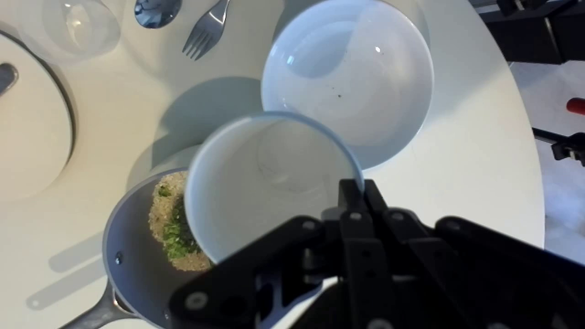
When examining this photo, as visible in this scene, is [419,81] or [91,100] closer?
[419,81]

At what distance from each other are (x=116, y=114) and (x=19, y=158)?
13.0 centimetres

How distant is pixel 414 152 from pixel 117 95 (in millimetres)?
368

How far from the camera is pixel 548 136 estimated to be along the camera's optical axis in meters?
0.48

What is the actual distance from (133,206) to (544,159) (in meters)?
1.48

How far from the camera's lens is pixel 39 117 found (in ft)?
1.27

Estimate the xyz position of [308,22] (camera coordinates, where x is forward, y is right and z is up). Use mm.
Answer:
(333, 13, 142)

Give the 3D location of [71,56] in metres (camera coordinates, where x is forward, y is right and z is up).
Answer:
(0.379, -0.253, 0.123)

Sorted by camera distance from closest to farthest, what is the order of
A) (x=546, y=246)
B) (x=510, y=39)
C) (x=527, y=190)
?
(x=527, y=190), (x=510, y=39), (x=546, y=246)

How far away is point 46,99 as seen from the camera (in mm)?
382

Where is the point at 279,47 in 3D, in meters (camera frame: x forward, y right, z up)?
(0.336, -0.016, 0.119)

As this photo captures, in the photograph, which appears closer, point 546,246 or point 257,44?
point 257,44

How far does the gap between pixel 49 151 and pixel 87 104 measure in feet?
0.25

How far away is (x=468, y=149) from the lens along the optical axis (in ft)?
1.40

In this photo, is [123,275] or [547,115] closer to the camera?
[123,275]

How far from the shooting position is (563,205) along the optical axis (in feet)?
4.51

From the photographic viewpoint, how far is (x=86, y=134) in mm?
408

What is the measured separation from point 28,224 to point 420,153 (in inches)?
20.48

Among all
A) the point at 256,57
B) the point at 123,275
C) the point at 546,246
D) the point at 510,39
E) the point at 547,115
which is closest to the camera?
the point at 123,275

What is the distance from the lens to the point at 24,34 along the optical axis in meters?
0.37

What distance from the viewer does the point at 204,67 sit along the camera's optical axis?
15.21 inches

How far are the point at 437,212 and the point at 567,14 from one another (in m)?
0.33

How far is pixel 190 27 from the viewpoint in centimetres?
37.2
